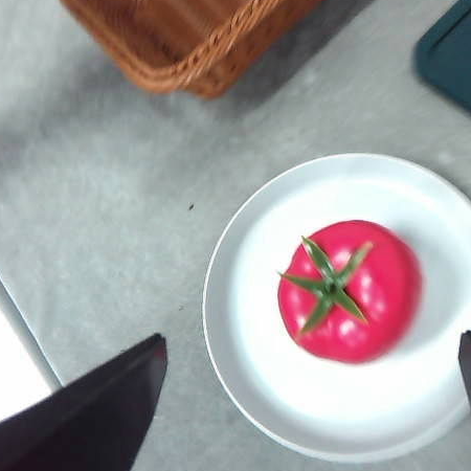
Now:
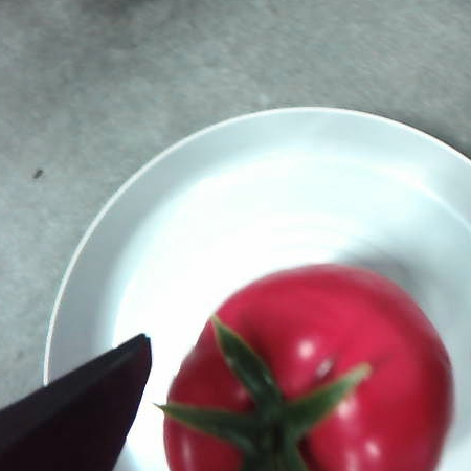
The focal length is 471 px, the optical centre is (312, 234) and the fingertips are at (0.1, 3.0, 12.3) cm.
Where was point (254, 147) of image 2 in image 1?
[315, 178]
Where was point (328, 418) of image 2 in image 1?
[354, 274]
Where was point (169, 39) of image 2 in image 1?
[264, 130]
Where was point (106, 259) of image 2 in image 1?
[234, 245]
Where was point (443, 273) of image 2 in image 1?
[425, 237]
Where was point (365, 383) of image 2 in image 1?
[370, 253]
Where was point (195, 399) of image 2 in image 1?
[297, 276]
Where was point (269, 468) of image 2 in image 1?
[330, 301]
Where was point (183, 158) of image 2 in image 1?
[276, 187]
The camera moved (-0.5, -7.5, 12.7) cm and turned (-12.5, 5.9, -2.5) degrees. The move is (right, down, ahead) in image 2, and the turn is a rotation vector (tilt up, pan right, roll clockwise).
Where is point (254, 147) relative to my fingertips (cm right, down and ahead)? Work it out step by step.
Match in image 1: (315, 178)
Lens distortion: small
Corrected for the turn = (315, 178) rotated by (12.5, -5.9, 2.5) degrees = (270, 68)
Parallax in y = 68 - 147 = -79 px
Pixels from centre = 68 - 234 = -166 px
Depth = (focal length * move down - pixels from centre * move ahead) / parallax = (471 * (-7.5) - (-166) * 12.7) / (-79) = (-3532.5 - (-2108.2)) / (-79) = -1424.3 / (-79) = 18.0 cm
Right of the camera = (x - centre x) * depth / focal length = (254 - 312) * 18.0 / 471 = -2.2 cm
Down from the camera = (y - centre y) * depth / focal length = (147 - 234) * 18.0 / 471 = -3.3 cm
From the fingertips = (right, down, depth) - fingertips = (-2.2, -3.3, 18.0) - (0.1, 3.0, 12.3) = (-2.3, -6.3, 5.7) cm
Would the fingertips close on that exact spot? no
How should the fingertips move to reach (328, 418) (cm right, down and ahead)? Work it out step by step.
Match in image 1: (354, 274)
Lens distortion: small
Corrected for the turn = (354, 274) rotated by (12.5, -5.9, 2.5) degrees = (306, 171)
Parallax in y = 171 - 418 = -247 px
Pixels from centre = 171 - 234 = -63 px
Depth = (focal length * move down - pixels from centre * move ahead) / parallax = (471 * (-7.5) - (-63) * 12.7) / (-247) = (-3532.5 - (-800.1)) / (-247) = -2732.4 / (-247) = 11.1 cm
Right of the camera = (x - centre x) * depth / focal length = (328 - 312) * 11.1 / 471 = 0.4 cm
Down from the camera = (y - centre y) * depth / focal length = (418 - 234) * 11.1 / 471 = 4.3 cm
From the fingertips = (right, down, depth) - fingertips = (0.4, 4.3, 11.1) - (0.1, 3.0, 12.3) = (0.3, 1.3, -1.2) cm
Would the fingertips close on that exact spot? yes
